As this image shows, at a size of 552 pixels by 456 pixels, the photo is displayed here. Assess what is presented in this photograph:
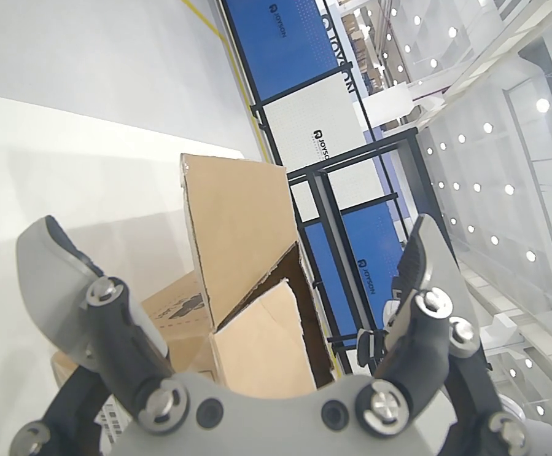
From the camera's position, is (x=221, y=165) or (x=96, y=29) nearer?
(x=221, y=165)

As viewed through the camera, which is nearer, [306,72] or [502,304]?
[306,72]

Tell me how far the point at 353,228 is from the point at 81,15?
9.015 feet

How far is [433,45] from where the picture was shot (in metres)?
4.929

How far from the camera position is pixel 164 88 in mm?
1721

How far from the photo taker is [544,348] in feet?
14.748

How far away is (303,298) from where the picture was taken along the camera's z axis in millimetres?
491

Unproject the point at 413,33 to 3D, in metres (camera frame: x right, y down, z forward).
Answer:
(2.496, -3.506, 4.962)

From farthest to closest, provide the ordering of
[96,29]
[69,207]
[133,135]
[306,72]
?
[306,72] → [96,29] → [133,135] → [69,207]

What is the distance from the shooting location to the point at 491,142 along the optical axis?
4.894 metres

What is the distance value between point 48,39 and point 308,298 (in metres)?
1.369

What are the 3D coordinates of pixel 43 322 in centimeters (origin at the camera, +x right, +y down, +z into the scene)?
(-6.1, 2.5, 7.6)

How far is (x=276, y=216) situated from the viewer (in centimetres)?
38.3

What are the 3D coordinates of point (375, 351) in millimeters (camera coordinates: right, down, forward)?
(178, 220, 537)

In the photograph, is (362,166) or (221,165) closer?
(221,165)

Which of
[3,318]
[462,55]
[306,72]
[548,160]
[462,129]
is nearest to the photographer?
[3,318]

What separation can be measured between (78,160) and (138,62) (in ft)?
5.160

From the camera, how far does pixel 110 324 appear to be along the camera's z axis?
7.2 cm

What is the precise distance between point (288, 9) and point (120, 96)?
2.503 meters

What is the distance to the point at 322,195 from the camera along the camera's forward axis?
3.519ft

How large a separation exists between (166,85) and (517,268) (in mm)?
6125

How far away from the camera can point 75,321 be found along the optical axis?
0.078 metres

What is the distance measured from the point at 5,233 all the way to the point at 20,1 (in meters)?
1.312
